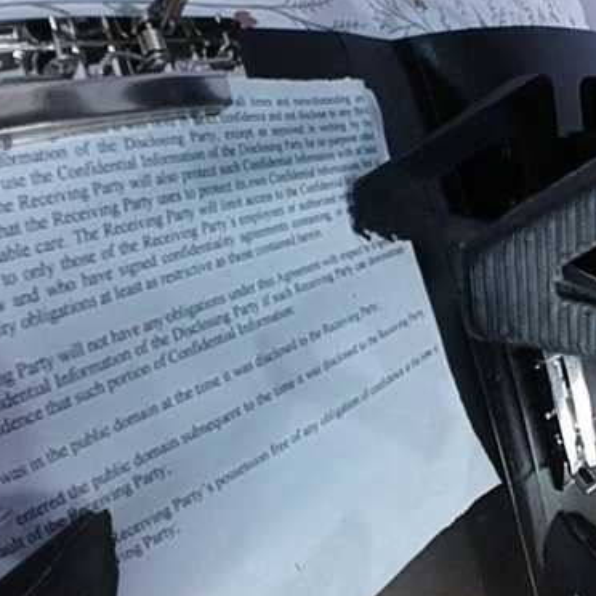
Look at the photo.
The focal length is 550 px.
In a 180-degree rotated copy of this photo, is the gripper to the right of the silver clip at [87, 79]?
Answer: No
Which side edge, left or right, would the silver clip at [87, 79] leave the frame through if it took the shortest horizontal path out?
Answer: Left
